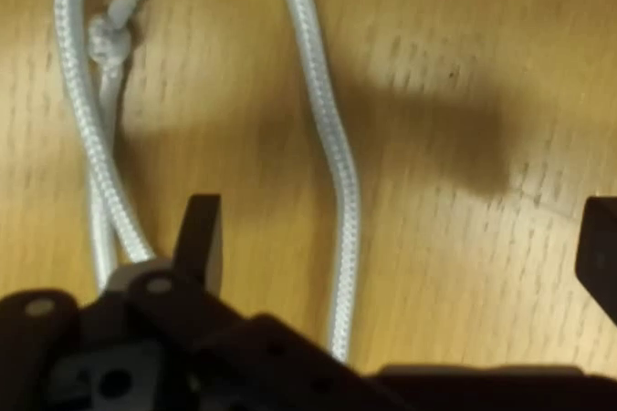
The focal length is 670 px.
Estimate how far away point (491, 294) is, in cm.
19.5
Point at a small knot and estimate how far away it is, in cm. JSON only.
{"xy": [109, 39], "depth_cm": 15.8}
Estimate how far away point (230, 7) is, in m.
0.169
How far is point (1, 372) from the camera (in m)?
0.092
